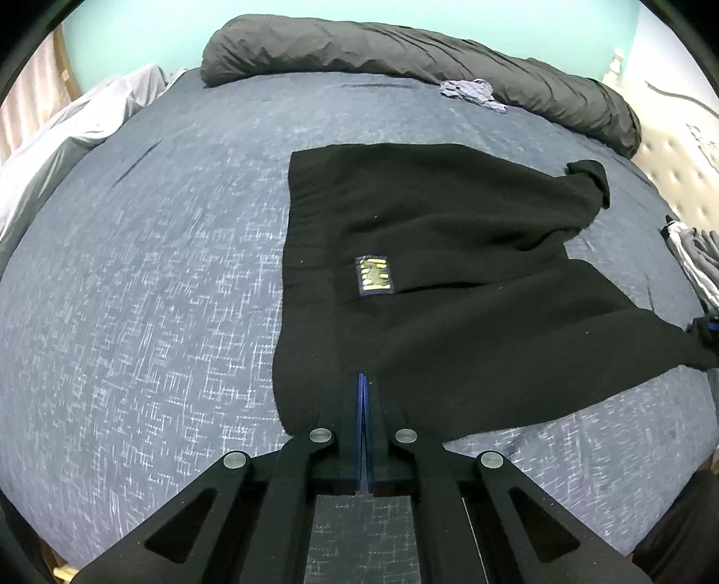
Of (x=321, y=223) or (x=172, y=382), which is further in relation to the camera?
(x=321, y=223)

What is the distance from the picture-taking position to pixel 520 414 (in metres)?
0.174

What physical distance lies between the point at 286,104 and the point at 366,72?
1.158 feet

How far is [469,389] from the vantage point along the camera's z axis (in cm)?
18.1

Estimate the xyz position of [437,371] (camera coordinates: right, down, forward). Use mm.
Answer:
(54, 46, 185)

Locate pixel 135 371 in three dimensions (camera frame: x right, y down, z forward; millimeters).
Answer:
(-183, 53, 164)

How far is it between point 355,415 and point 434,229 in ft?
0.646

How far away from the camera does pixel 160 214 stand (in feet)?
0.845

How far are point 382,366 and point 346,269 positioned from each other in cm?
8.5

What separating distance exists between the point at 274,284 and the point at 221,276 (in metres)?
0.051

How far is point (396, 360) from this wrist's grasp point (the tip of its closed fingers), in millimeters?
59

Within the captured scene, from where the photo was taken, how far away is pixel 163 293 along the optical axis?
0.670ft

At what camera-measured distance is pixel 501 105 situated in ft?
1.971

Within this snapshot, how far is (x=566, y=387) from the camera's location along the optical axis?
18.1 centimetres

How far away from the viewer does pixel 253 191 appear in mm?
284

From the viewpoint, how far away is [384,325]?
0.662ft

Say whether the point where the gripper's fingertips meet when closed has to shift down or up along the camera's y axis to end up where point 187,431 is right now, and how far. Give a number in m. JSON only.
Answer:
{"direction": "down", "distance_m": 0.053}

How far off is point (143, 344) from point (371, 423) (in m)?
0.208

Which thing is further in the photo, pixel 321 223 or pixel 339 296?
pixel 321 223

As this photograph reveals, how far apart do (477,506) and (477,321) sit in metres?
0.165

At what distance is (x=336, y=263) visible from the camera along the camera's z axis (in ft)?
0.737

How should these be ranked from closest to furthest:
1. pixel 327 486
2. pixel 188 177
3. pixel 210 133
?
pixel 327 486 → pixel 188 177 → pixel 210 133

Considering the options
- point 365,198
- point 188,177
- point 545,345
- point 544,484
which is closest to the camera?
point 544,484

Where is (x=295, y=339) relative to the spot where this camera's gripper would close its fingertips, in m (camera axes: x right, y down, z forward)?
(-0.047, -0.011, 0.063)

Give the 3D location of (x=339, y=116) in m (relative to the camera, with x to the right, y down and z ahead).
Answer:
(-0.040, -0.348, 0.420)

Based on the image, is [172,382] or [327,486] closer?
[327,486]

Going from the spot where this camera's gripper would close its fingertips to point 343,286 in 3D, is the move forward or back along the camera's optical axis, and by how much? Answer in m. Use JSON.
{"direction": "forward", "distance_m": 0.085}
